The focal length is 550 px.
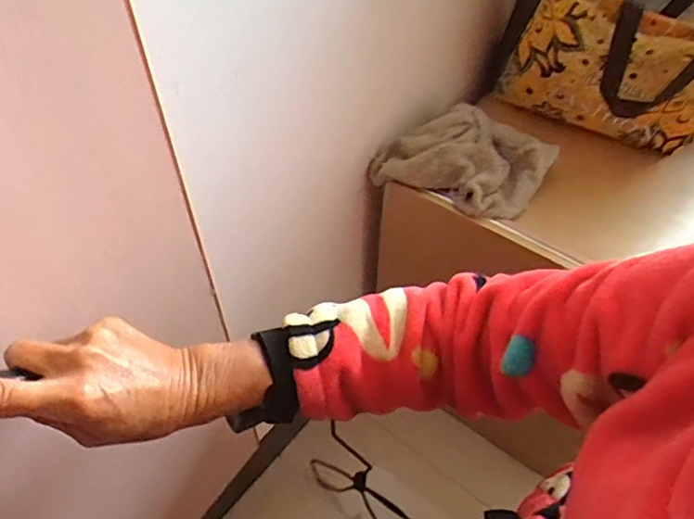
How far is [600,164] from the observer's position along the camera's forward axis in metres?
0.765

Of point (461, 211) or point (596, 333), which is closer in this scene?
point (596, 333)

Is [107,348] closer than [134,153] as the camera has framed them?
Yes

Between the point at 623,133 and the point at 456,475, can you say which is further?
the point at 456,475

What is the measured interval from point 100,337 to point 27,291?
69mm

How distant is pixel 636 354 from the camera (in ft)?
0.926

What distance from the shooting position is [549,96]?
79.2 centimetres

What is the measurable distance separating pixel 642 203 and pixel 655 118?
11.8 centimetres

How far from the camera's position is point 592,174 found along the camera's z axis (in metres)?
0.746

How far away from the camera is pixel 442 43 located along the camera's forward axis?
1.015 meters

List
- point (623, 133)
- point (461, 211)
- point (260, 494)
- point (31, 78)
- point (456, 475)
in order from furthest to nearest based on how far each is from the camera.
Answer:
point (260, 494)
point (456, 475)
point (623, 133)
point (461, 211)
point (31, 78)

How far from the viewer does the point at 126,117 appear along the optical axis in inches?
14.38

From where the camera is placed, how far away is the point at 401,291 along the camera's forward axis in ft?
1.428

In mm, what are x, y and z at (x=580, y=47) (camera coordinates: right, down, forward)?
(295, -268, 698)

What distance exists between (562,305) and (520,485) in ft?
2.413

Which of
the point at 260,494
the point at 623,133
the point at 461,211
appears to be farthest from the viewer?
the point at 260,494

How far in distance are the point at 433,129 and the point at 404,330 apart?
15.59 inches

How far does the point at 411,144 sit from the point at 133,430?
19.95 inches

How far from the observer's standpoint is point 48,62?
12.15 inches

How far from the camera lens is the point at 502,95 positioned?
85.0 cm

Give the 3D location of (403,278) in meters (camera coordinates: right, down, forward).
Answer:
(0.087, 0.030, 0.857)

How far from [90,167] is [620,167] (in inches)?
26.97

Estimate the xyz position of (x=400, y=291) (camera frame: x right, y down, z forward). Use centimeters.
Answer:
(4.2, 2.5, 43.5)
